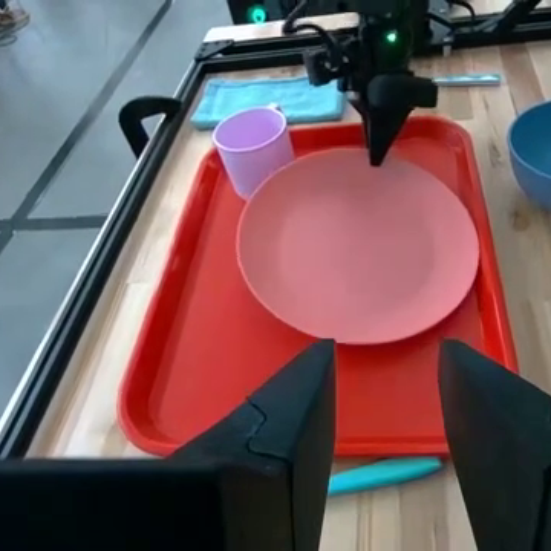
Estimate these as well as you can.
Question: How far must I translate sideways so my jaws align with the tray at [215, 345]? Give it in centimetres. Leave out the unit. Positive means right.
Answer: -14.4

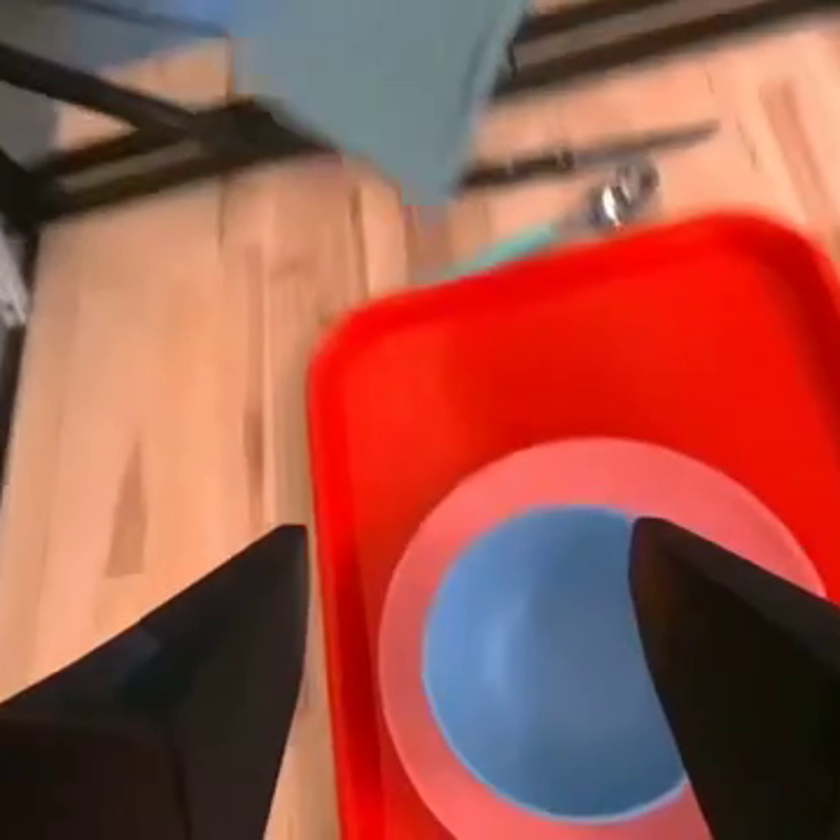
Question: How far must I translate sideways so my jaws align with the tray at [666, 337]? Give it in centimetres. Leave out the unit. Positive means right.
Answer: +16.6

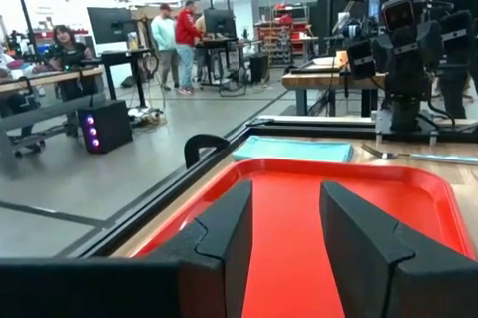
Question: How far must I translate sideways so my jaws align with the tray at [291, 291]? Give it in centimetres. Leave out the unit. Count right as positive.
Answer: +2.0

